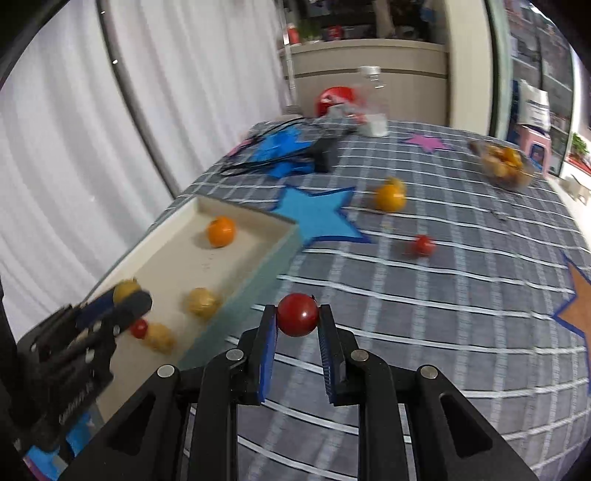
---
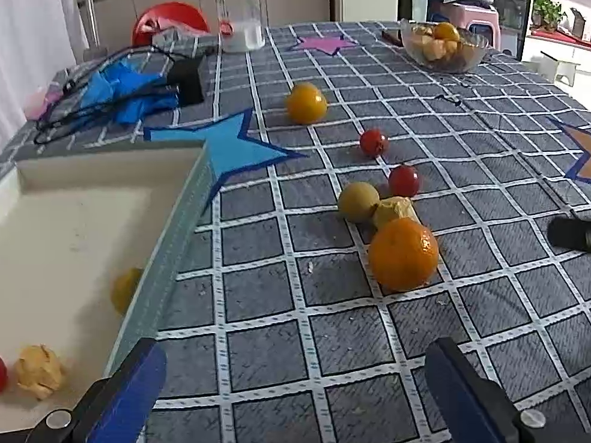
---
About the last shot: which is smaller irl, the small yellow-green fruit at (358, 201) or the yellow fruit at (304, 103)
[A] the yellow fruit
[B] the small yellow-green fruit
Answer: [B] the small yellow-green fruit
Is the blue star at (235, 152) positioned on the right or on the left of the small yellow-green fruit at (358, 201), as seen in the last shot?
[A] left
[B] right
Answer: [A] left
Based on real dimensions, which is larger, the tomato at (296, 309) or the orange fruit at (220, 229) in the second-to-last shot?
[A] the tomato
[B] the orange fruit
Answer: [B] the orange fruit
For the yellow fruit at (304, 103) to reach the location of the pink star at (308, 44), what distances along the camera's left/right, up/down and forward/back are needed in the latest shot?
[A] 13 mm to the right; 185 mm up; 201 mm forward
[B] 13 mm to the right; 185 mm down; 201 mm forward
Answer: [A] 13 mm to the right; 185 mm up; 201 mm forward
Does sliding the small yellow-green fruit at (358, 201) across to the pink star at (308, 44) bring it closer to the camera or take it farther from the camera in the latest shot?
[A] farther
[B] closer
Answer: [A] farther
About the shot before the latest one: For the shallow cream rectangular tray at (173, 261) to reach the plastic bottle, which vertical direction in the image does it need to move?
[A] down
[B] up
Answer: [B] up
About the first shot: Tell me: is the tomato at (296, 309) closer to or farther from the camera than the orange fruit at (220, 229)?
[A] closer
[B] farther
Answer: [A] closer
